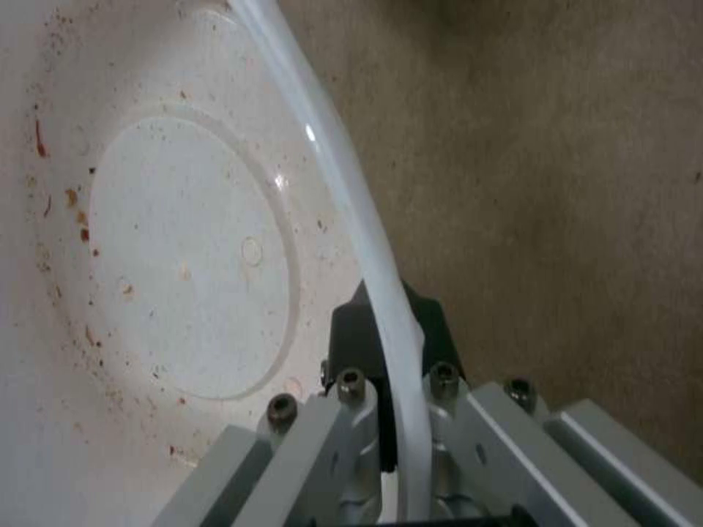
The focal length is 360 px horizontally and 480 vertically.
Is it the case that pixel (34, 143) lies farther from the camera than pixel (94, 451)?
No
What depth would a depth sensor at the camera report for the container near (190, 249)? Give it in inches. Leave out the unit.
6.3
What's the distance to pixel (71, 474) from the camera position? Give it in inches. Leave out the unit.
6.9
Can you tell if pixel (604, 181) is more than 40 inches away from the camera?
No
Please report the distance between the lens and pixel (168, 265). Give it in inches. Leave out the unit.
6.5
